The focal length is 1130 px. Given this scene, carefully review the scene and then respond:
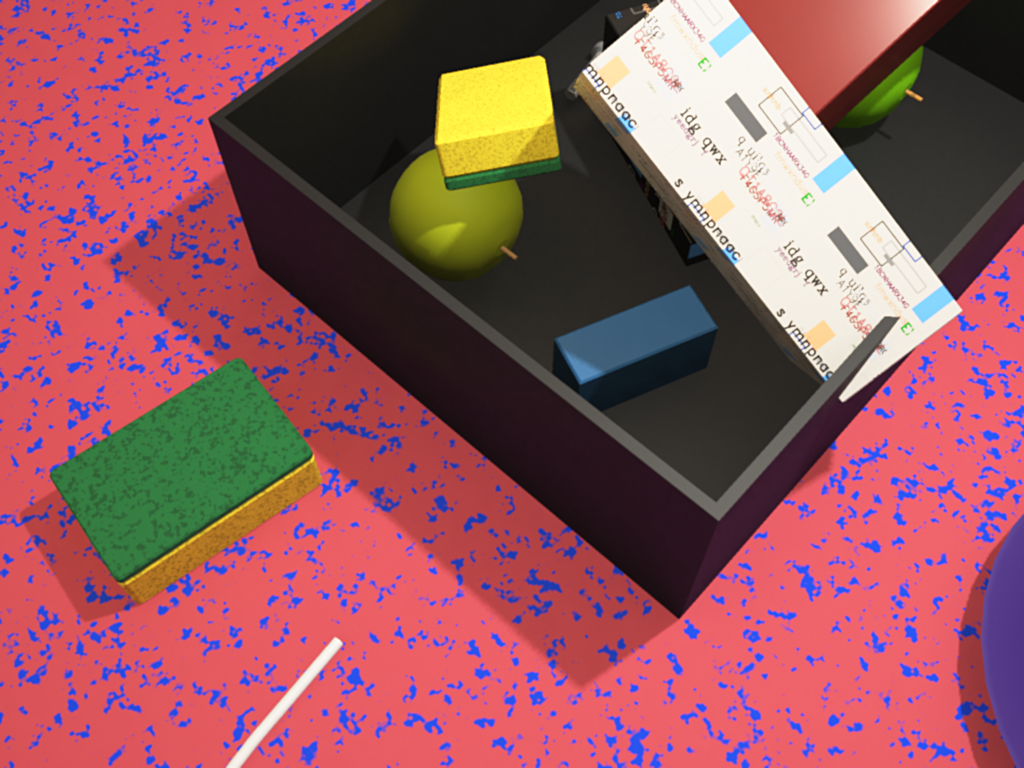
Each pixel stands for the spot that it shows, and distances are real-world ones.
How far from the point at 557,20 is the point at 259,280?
25.2cm

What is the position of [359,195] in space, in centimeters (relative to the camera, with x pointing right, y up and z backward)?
(-8.8, 10.9, -65.5)

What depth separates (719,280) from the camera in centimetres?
62.5

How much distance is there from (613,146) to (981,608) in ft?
1.07

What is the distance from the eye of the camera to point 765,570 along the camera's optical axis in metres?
0.55

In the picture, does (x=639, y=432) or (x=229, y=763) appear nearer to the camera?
(x=229, y=763)

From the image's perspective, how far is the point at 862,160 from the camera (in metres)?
0.67

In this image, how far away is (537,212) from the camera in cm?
64.8

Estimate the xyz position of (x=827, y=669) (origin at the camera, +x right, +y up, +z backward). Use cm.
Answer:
(14.5, -13.1, -52.1)

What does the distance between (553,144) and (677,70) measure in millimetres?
90

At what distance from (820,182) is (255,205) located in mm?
274

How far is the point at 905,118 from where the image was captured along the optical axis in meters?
0.68

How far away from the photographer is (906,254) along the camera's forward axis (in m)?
0.47

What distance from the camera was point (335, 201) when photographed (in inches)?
25.28

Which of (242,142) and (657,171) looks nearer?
(657,171)

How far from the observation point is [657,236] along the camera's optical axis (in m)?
0.64

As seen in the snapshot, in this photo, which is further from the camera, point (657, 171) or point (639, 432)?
point (639, 432)

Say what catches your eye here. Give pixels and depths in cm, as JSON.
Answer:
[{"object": "box", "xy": [764, 188], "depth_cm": 46.4}, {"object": "sponge", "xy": [496, 124], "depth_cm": 53.0}]
